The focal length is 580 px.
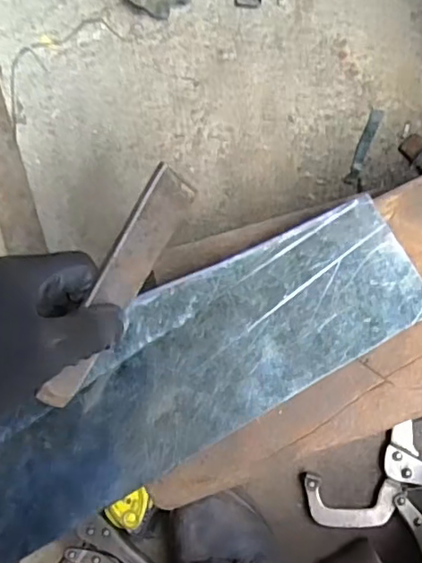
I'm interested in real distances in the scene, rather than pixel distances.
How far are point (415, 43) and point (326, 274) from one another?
486 millimetres

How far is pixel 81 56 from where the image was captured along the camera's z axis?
86.6 centimetres

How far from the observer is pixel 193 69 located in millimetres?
818

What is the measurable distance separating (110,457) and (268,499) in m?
0.30

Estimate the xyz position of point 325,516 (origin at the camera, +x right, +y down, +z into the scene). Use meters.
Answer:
(0.129, 0.266, 0.604)

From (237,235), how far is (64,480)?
225 mm

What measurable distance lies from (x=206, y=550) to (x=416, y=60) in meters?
0.63

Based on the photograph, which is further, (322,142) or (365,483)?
(322,142)

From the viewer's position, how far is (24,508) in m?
0.41

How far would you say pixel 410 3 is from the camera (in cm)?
77.5

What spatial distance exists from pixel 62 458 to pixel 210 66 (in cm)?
57.0

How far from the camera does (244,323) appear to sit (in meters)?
0.40

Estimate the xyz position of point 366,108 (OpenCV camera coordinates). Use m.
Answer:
(0.194, -0.202, 0.744)

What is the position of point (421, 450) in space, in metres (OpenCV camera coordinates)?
(0.241, 0.192, 0.612)

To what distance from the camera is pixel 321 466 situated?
63.4 cm

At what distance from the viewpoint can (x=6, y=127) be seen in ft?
2.82

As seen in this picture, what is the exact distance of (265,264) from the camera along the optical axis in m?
0.41

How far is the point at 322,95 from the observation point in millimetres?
762

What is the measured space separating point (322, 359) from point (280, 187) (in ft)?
1.31
